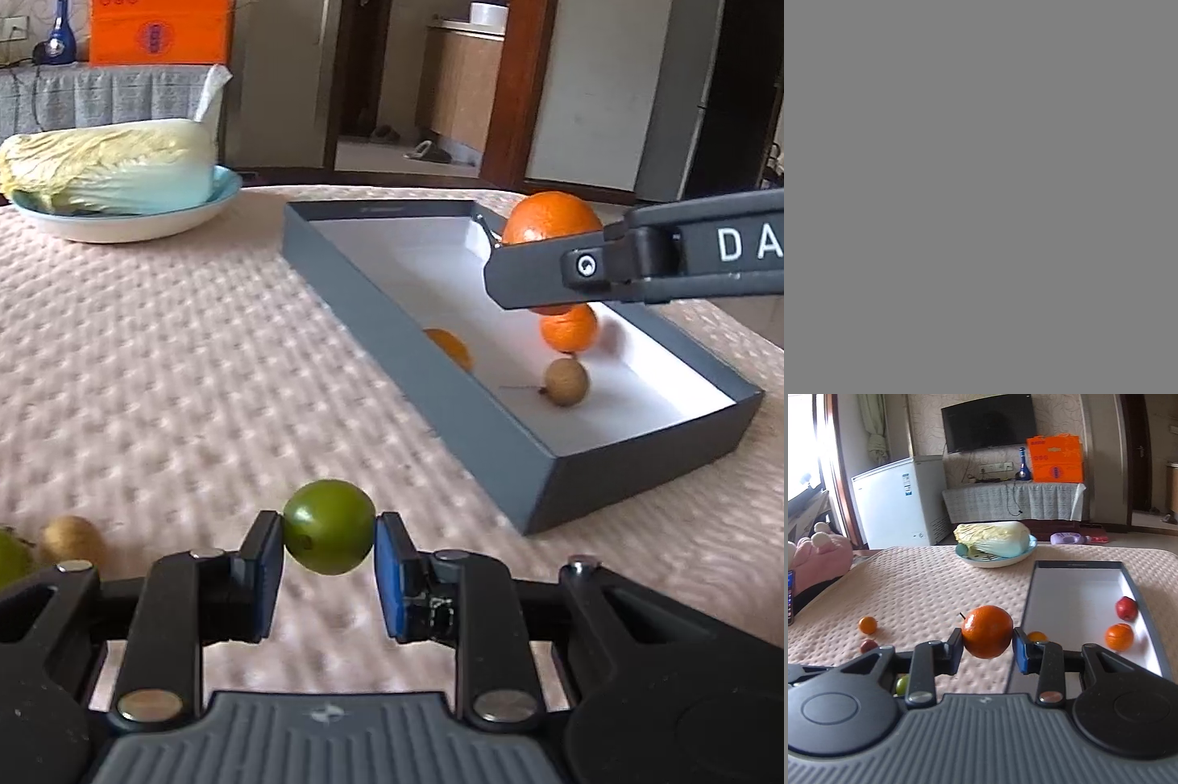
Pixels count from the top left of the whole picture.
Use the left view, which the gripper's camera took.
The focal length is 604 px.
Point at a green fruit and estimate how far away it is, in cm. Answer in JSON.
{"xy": [330, 538], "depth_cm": 14.3}
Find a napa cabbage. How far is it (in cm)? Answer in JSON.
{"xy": [106, 171], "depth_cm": 44.0}
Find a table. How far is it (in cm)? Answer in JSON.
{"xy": [90, 365], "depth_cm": 30.1}
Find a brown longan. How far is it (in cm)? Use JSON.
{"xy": [567, 381], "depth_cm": 29.8}
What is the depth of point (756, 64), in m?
2.876
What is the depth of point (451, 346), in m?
0.296
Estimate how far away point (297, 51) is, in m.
1.967
